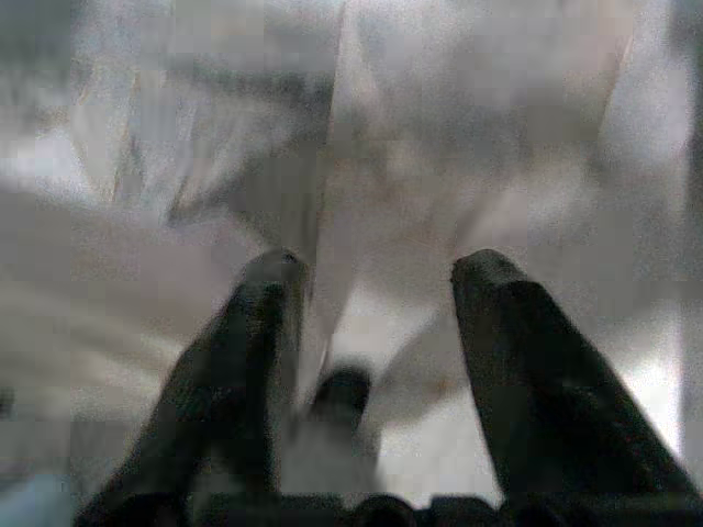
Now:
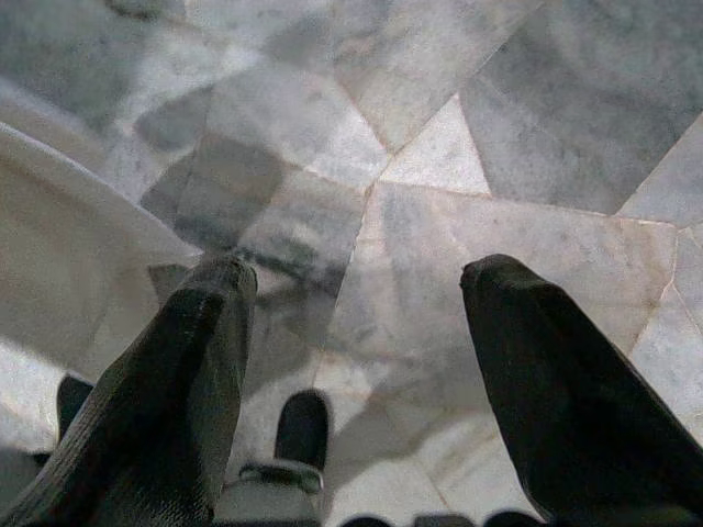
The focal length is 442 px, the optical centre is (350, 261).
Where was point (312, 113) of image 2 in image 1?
out of view
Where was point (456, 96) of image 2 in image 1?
out of view
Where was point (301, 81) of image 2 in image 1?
out of view
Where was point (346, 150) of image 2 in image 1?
out of view
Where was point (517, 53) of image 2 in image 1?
out of view
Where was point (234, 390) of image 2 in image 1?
on the gripper
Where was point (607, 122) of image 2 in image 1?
out of view
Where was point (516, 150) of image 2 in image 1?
out of view
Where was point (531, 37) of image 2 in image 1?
out of view
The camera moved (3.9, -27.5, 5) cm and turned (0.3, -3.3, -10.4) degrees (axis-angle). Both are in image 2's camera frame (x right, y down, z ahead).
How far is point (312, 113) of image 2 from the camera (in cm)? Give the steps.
Same point in image 1: out of view, so can't triangulate
Estimated depth ≈ 69.3 cm
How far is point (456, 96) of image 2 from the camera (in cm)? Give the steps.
Same point in image 1: out of view, so can't triangulate
Estimated depth ≈ 70.1 cm
